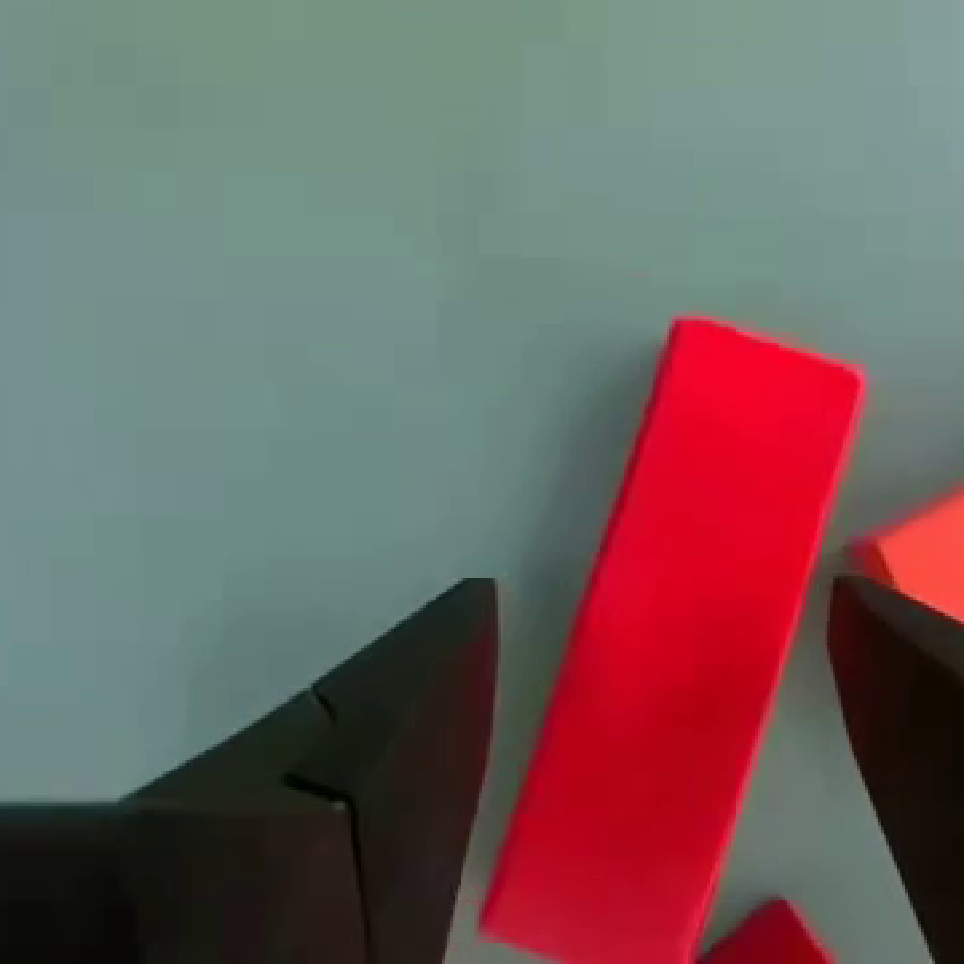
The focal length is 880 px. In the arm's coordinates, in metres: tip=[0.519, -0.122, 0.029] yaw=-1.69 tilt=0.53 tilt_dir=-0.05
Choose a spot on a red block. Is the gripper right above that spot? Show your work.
Red block: pixel (694, 598)
Going straight down, the gripper lands at: (687, 628)
Offset right in the image: about 0.002 m
Offset up in the image: about 0.004 m
Image right, in the arm's axes = (cos(yaw), sin(yaw)) = (cos(-1.69), sin(-1.69)) = (-0.119, -0.993)
Image up, in the arm's axes = (-sin(yaw), cos(yaw)) = (0.993, -0.119)
Move = offset right * image right + offset up * image up = 0.002 * (-0.119, -0.993) + 0.004 * (0.993, -0.119) = (0.004, -0.002) m
Target = tip + move = (0.519, -0.122) + (0.004, -0.002) = (0.523, -0.124) m
Distance to move = sqrt(0.004^2 + (-0.002)^2) = 0.004 m
Lined up (within 0.02 m)? 0.004 < 0.02, so yes
